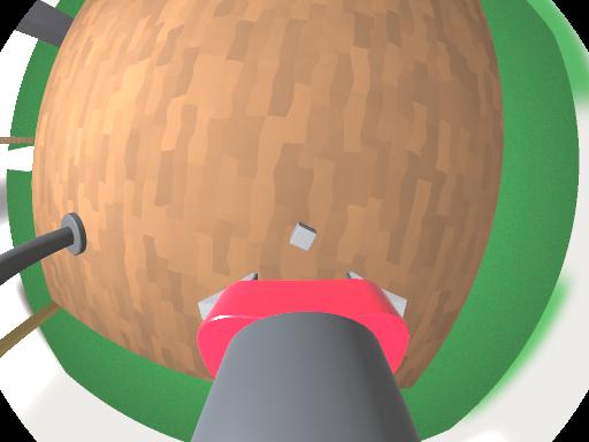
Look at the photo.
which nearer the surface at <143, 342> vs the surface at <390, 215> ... surface at <390, 215>
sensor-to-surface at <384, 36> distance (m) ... 0.22
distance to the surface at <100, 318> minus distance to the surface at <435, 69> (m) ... 0.09
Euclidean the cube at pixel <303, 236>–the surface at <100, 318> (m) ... 0.54
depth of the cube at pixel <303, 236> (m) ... 0.26
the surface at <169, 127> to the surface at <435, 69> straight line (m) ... 0.43
